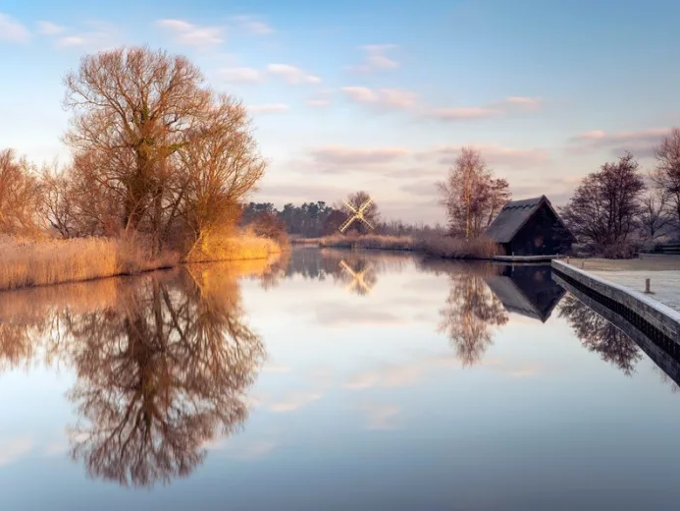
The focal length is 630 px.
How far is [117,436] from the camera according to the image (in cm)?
511

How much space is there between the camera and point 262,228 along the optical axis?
5150cm

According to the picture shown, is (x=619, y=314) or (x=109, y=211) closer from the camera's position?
(x=619, y=314)

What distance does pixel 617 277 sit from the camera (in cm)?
1758

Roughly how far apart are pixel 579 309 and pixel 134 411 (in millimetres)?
10766

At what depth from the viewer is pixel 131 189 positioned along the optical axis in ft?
83.1

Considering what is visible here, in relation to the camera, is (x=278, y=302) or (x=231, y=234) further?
(x=231, y=234)

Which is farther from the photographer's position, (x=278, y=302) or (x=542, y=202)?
(x=542, y=202)

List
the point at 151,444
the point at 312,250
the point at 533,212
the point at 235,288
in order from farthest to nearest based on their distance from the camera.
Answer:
the point at 312,250 → the point at 533,212 → the point at 235,288 → the point at 151,444

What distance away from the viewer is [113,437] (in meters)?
5.08

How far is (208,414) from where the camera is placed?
5.64 meters

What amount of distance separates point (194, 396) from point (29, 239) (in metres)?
18.8

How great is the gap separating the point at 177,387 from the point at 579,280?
15351 millimetres

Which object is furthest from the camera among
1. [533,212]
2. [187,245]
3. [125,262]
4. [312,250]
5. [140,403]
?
[312,250]

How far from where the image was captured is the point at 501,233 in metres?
38.0

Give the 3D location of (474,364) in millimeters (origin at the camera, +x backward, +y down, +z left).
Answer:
(-7845, 1342, -1664)

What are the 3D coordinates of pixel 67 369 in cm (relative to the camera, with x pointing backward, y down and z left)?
(-767, 137, 330)

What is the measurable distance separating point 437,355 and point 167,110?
2115 cm

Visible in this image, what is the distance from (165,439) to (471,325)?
7.01 meters

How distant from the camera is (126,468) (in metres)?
4.44

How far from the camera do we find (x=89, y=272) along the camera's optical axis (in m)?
19.7

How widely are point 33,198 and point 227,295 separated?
1658cm

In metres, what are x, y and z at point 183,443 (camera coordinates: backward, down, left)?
(-4.87, 1.44, 1.20)
